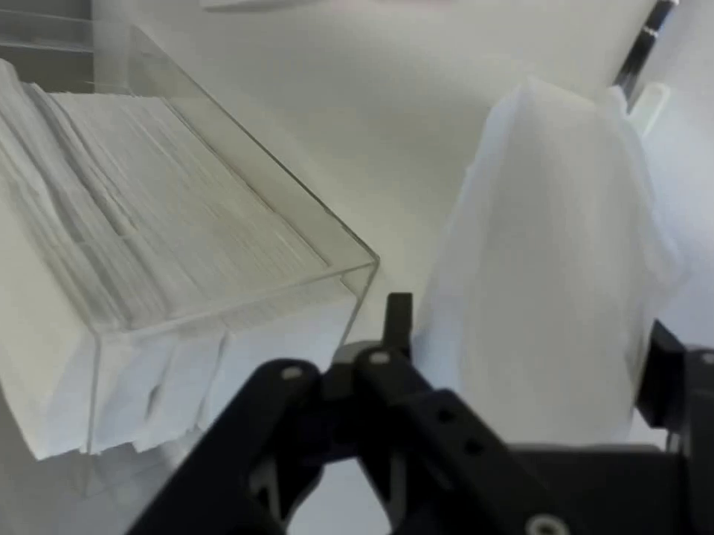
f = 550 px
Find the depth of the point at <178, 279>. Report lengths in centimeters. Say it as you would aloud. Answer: Twenty-eight centimetres
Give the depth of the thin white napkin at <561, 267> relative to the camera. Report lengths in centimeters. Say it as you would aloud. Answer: Sixteen centimetres
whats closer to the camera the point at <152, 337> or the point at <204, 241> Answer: The point at <152, 337>
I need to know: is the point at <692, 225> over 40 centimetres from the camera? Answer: No
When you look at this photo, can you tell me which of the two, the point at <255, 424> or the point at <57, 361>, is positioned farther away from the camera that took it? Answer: The point at <57, 361>
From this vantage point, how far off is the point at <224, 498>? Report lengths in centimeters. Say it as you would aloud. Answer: Eight centimetres
